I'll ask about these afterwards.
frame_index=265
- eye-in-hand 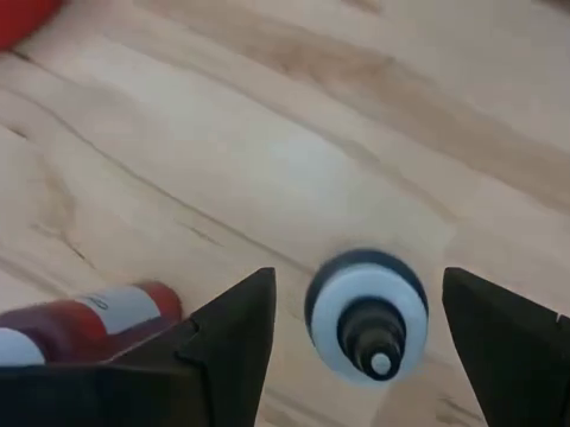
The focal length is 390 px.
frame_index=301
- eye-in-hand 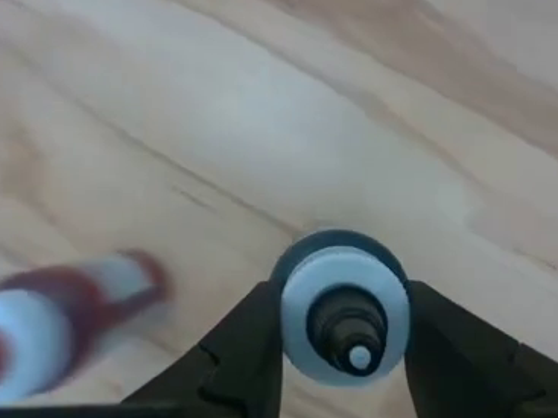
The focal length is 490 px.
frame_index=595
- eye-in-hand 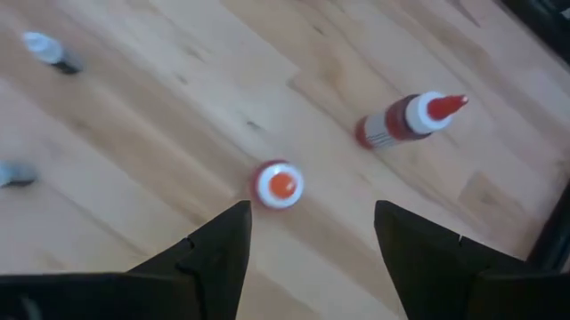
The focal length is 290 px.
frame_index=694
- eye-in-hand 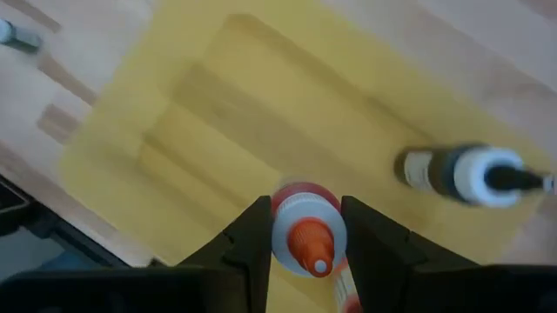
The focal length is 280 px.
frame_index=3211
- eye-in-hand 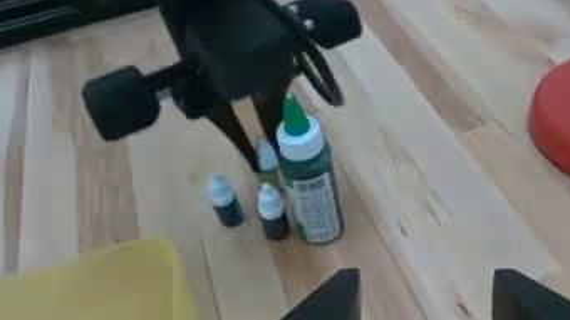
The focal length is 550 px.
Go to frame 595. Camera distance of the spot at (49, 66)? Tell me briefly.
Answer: 24.4 cm or so.
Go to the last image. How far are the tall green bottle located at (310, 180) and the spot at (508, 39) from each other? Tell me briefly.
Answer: ~30.6 cm
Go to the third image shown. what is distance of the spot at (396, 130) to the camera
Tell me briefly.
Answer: Around 22.2 cm.
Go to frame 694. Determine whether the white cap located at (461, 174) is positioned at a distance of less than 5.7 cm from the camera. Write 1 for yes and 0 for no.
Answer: 0
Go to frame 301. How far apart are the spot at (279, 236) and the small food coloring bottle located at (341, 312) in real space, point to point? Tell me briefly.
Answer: Around 12.2 cm.
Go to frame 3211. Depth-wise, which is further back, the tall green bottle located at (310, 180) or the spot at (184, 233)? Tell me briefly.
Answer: I think the spot at (184, 233).
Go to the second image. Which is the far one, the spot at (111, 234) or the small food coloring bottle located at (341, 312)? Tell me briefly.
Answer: The spot at (111, 234) lies farther out.
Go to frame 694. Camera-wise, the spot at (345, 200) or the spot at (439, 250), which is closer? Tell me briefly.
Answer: Going with the spot at (439, 250).
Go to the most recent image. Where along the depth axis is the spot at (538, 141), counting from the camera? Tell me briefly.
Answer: Depth: 41.0 cm.
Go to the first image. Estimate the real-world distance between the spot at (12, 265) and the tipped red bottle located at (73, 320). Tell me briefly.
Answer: Approximately 10.2 cm.
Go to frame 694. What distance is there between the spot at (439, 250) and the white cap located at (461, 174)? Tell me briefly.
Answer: About 9.5 cm.
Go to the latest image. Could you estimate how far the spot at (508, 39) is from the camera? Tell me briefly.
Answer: The spot at (508, 39) sits about 52.7 cm away.
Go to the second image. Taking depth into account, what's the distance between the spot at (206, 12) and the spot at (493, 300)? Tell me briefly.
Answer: Straight line: 17.1 cm.
